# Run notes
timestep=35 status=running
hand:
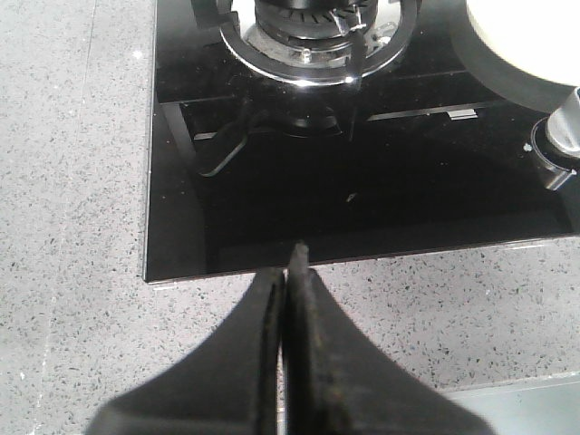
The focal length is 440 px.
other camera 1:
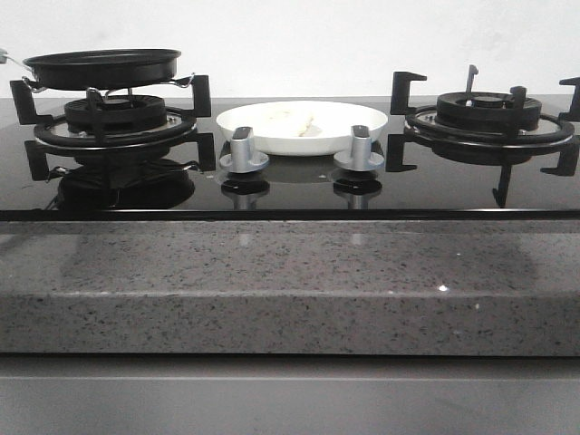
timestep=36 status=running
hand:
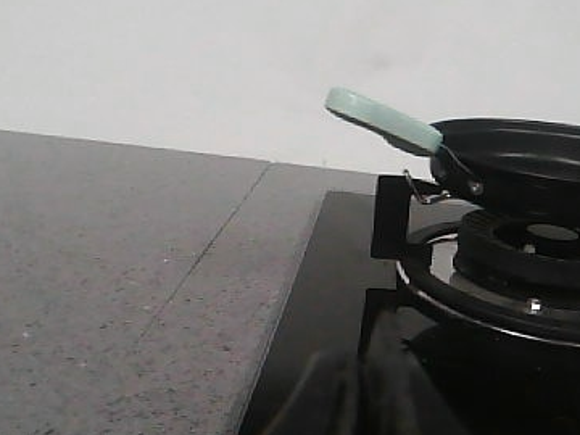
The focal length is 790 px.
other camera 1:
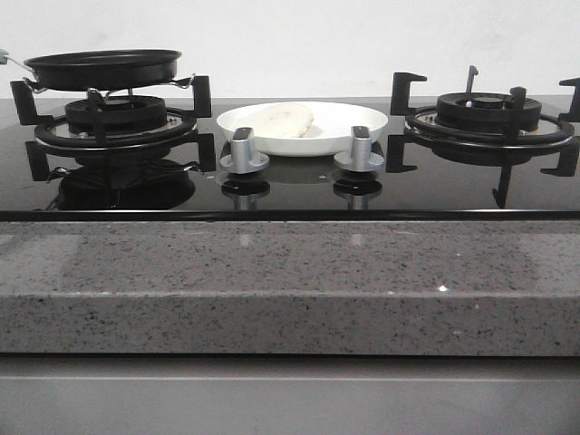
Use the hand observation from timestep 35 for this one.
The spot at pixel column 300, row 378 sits 8.6 centimeters from the camera.
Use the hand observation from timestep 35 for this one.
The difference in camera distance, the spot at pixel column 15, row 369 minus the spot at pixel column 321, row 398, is 20.7 centimeters.
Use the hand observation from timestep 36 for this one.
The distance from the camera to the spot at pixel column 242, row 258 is 49.0 centimeters.
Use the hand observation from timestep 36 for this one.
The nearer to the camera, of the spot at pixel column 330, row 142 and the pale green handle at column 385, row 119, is the pale green handle at column 385, row 119.
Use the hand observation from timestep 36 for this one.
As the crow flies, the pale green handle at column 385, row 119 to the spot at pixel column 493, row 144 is 16.3 centimeters.
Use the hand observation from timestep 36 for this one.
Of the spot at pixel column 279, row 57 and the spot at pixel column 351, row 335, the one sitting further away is the spot at pixel column 279, row 57.
